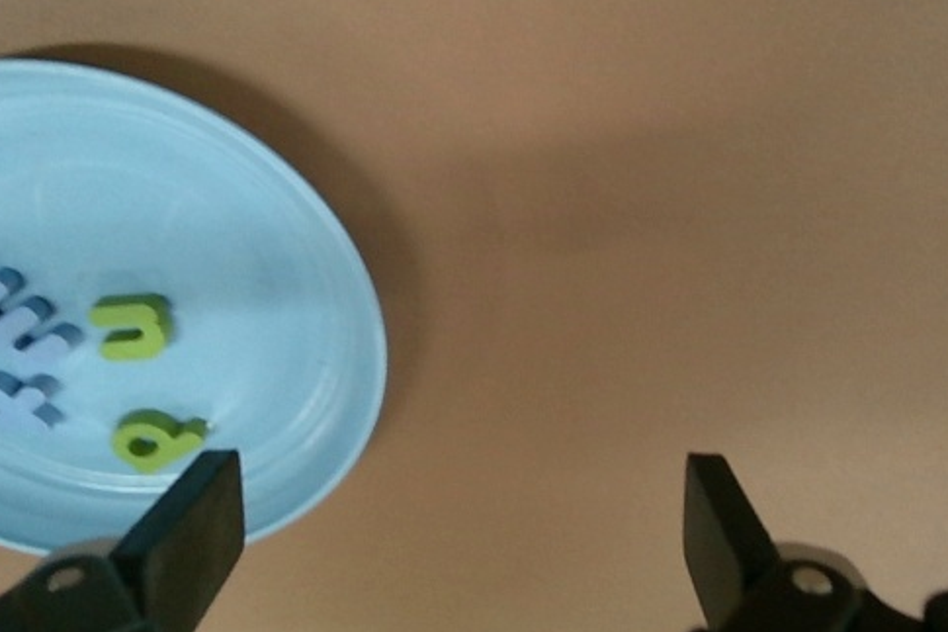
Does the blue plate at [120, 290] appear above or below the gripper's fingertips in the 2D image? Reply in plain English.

In the 2D image, the blue plate at [120, 290] is above the gripper's fingertips.

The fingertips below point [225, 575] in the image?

No.

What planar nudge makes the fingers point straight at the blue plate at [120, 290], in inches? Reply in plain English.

Lining the jaws up with the blue plate requires a translation of 5.1in left and 1.0in up.

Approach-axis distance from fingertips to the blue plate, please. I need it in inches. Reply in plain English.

The axial distance from the jaws to the blue plate is 4.2in.

